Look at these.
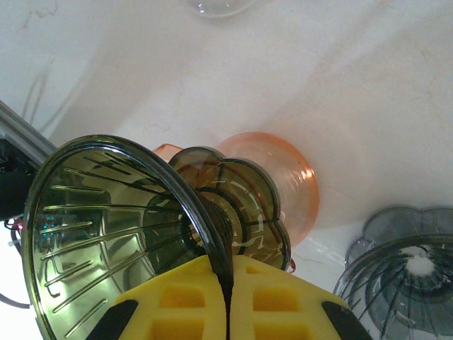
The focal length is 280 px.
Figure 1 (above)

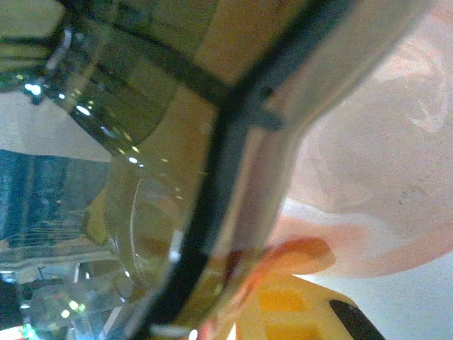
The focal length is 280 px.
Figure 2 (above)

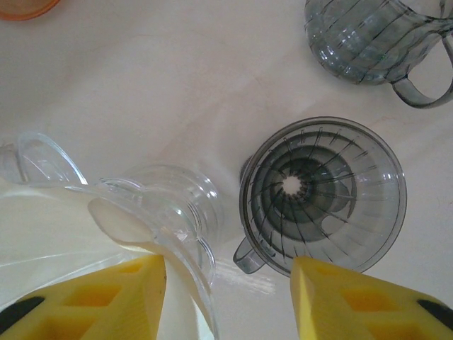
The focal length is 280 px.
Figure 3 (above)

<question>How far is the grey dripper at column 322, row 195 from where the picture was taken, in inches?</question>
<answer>around 9.2 inches</answer>
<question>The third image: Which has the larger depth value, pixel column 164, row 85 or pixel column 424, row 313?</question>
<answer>pixel column 164, row 85</answer>
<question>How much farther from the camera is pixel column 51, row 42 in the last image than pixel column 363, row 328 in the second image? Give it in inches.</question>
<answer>7.5 inches</answer>
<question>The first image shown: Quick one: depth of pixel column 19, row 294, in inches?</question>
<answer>around 18.5 inches</answer>
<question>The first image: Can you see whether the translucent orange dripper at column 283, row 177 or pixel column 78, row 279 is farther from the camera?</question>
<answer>the translucent orange dripper at column 283, row 177</answer>
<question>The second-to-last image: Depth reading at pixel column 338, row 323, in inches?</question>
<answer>around 2.2 inches</answer>
